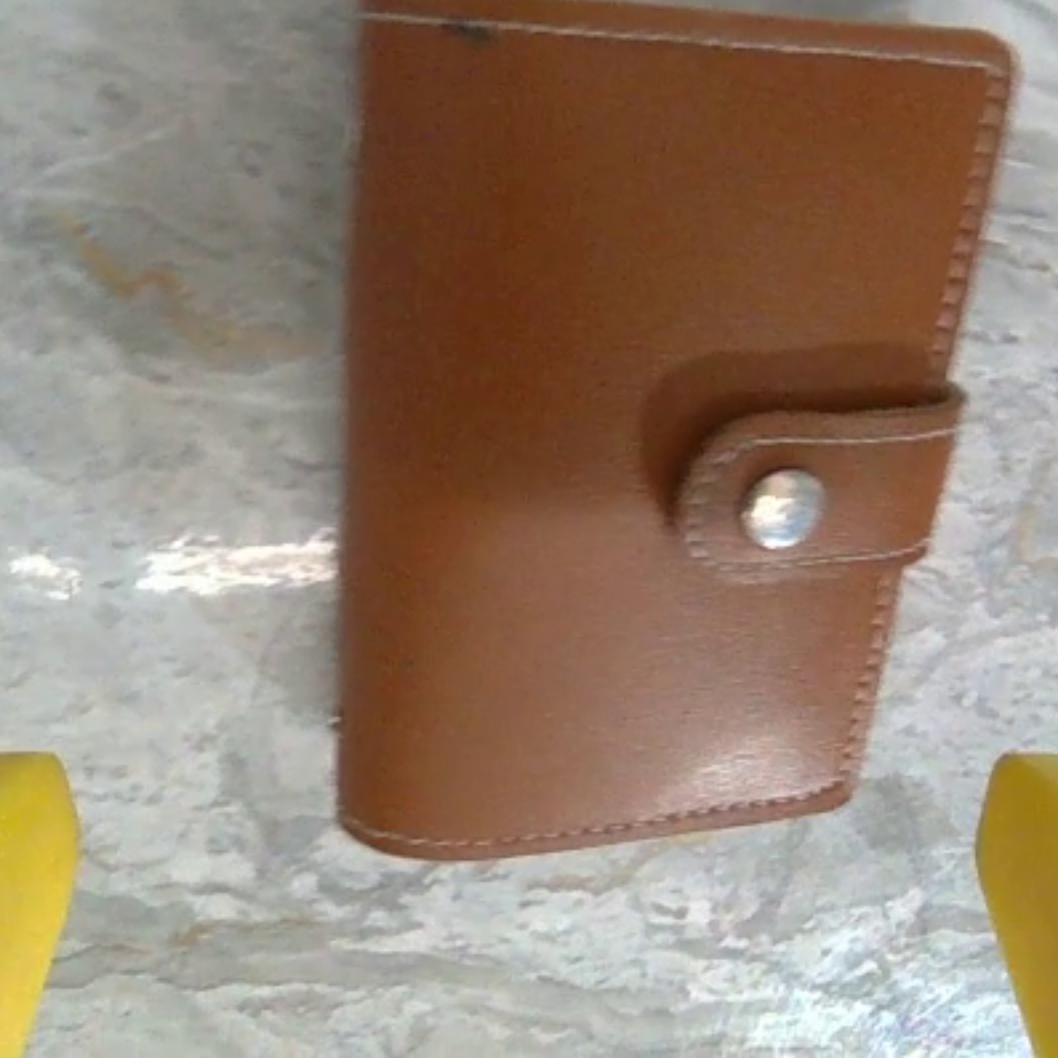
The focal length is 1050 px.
Find the true width of the brown card holder. (Unit: cm) Leave out the unit.

7.2

Camera distance of the brown card holder, in cm? Leave out the unit.

11.0

